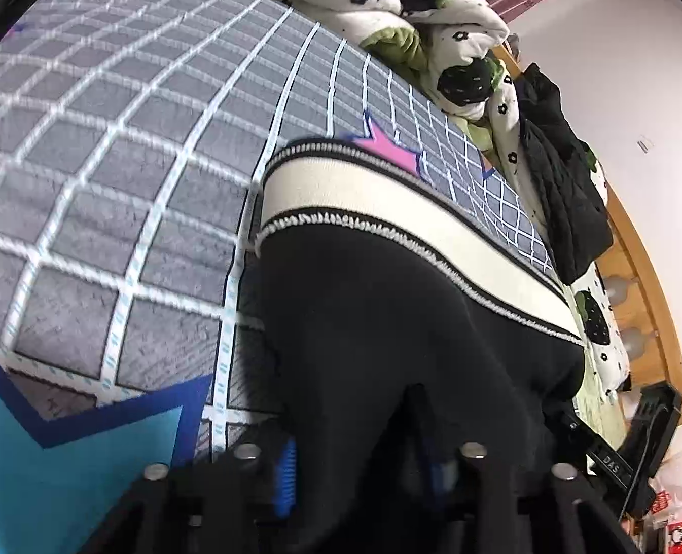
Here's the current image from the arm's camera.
Q1. What distance separates the grey checked bedspread at x=110, y=174 from the surface at x=180, y=361? A rough figure will do. Don't use digits.
A1. nine centimetres

Q2. What's the additional depth of the black pants at x=389, y=326 compared with the surface at x=151, y=431? A rough figure will do. Don't use digits.
A2. four centimetres

Q3. Work out how far the grey checked bedspread at x=110, y=174 is from the camera's viewpoint. A rough figure will do. Don't use digits.
A3. ten centimetres

Q4. Is it the surface at x=268, y=53 or the surface at x=180, y=361 that's farther from the camera?
A4. the surface at x=268, y=53

Q5. Estimate, in the real 3D scene, the distance from the surface at x=419, y=347 to the surface at x=328, y=78. A rough figure will do. Don't use digits.
A5. twenty-eight centimetres

